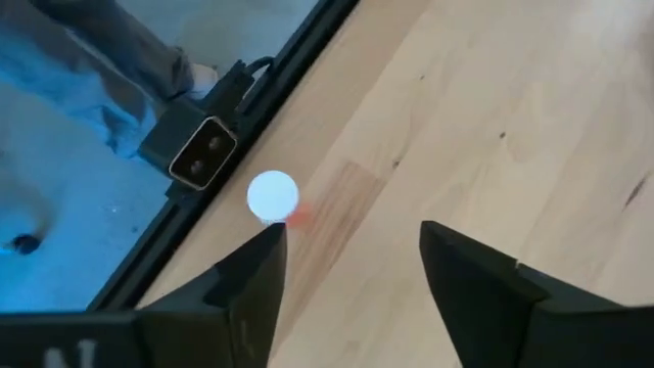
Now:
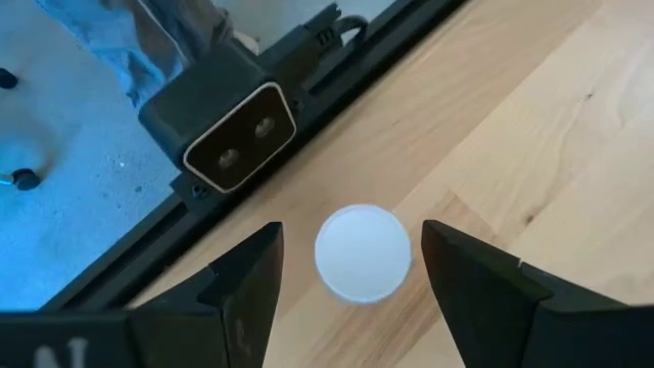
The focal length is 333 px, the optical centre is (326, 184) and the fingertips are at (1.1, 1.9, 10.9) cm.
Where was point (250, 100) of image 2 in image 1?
[201, 129]
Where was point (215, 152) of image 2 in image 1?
[187, 164]
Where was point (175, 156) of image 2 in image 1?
[164, 171]
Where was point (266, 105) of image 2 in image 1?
[211, 130]
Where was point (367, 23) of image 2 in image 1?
[272, 58]
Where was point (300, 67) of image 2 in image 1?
[230, 102]
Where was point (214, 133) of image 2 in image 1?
[184, 151]
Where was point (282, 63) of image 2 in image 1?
[215, 104]
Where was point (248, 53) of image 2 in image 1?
[194, 103]
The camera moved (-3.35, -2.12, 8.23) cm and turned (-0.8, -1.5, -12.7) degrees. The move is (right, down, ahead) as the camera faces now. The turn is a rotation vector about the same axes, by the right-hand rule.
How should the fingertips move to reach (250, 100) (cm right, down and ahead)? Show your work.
Match in image 1: (201, 129)
Lens distortion: small
With the camera's turn undone = (201, 129) rotated by (0.8, 1.5, 12.7) degrees = (226, 100)
Disparity in x = 226 − 250 = -24 px
Pixels from centre = 226 − 326 = -100 px
Depth = (focal length × move right − pixels from centre × move ahead) / disparity = (333 × (-3.35) − (-100) × 8.23) / (-24) = (-1115.55 − (-823)) / (-24) = -292.55 / (-24) = 12.2 cm
Right of the camera = (x − centre x) × depth / focal length = (250 − 326) × 12.2 / 333 = -2.8 cm
Down from the camera = (y − centre y) × depth / focal length = (100 − 184) × 12.2 / 333 = -3.1 cm
Offset = (right, down, depth) − fingertips = (-2.8, -3.1, 12.2) − (1.1, 1.9, 10.9) = (-3.9, -5.0, 1.3) cm
Would the fingertips close on that exact spot? no
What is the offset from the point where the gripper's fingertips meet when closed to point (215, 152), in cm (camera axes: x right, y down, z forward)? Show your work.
Match in image 1: (187, 164)
Lens distortion: small
With the camera's turn undone = (187, 164) rotated by (0.8, 1.5, 12.7) degrees = (205, 131)
Disparity in y = 131 − 152 = -21 px
Pixels from centre = 131 − 184 = -53 px
Depth = (focal length × move down − pixels from centre × move ahead) / disparity = (333 × (-2.12) − (-53) × 8.23) / (-21) = (-705.96 − (-436.19)) / (-21) = -269.77 / (-21) = 12.8 cm
Right of the camera = (x − centre x) × depth / focal length = (215 − 326) × 12.8 / 333 = -4.3 cm
Down from the camera = (y − centre y) × depth / focal length = (152 − 184) × 12.8 / 333 = -1.2 cm
Offset = (right, down, depth) − fingertips = (-4.3, -1.2, 12.8) − (1.1, 1.9, 10.9) = (-5.4, -3.1, 1.9) cm
Would the fingertips close on that exact spot? no
